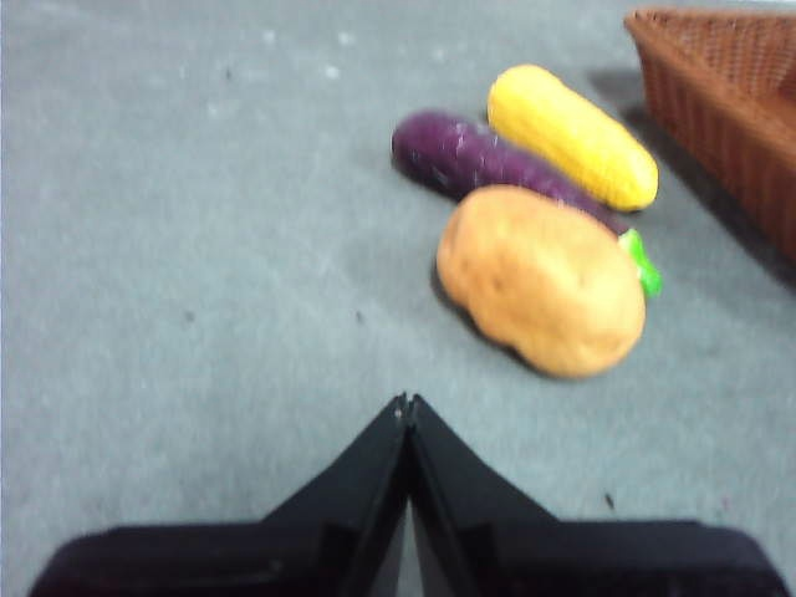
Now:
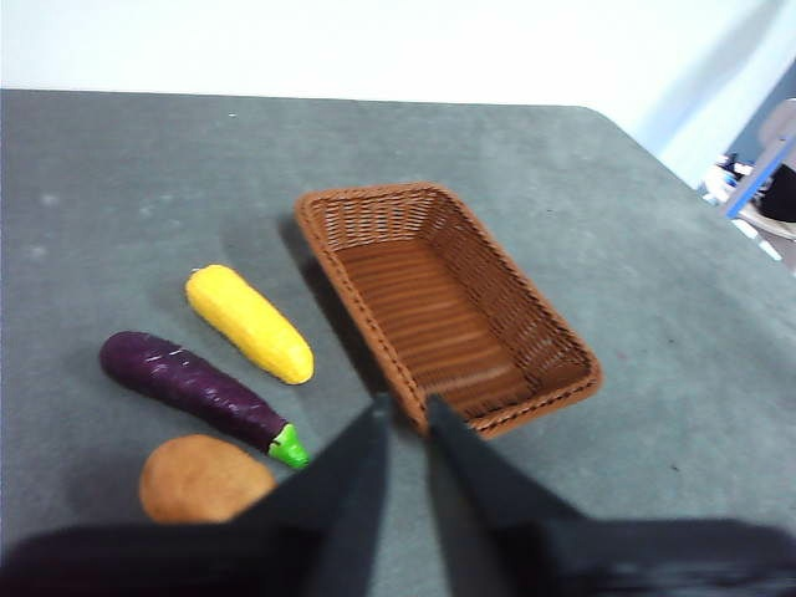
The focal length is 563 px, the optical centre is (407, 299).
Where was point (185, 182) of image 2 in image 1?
[481, 36]
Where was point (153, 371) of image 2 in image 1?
[455, 147]
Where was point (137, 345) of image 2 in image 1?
[437, 117]
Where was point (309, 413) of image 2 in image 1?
[652, 245]
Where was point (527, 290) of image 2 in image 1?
out of view
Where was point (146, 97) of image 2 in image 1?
out of view
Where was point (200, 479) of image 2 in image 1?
[532, 223]
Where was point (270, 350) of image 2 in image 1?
[600, 152]
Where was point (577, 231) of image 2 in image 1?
out of view
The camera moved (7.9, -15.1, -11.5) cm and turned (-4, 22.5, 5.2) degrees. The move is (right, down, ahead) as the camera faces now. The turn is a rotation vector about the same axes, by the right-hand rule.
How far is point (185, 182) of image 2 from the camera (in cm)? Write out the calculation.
Match in image 1: (481, 36)
Lens distortion: small
Without the rotation = (481, 36) rotated by (4, -22.5, -5.2) degrees = (226, -20)
Shift in y = -20 - 182 = -202 px
Pixels from centre = -20 - 299 = -319 px
Depth = (focal length · move down - pixels from centre · move ahead) / shift = (563 · (-15.1) - (-319) · (-11.5)) / (-202) = (-8501.3 - 3668.5) / (-202) = -12169.8 / (-202) = 60.2 cm
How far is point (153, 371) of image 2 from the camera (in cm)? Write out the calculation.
Match in image 1: (455, 147)
Lens distortion: small
Without the rotation = (455, 147) rotated by (4, -22.5, -5.2) degrees = (209, 101)
Shift in y = 101 - 371 = -270 px
Pixels from centre = 101 - 299 = -198 px
Depth = (focal length · move down - pixels from centre · move ahead) / shift = (563 · (-15.1) - (-198) · (-11.5)) / (-270) = (-8501.3 - 2277) / (-270) = -10778.3 / (-270) = 39.9 cm
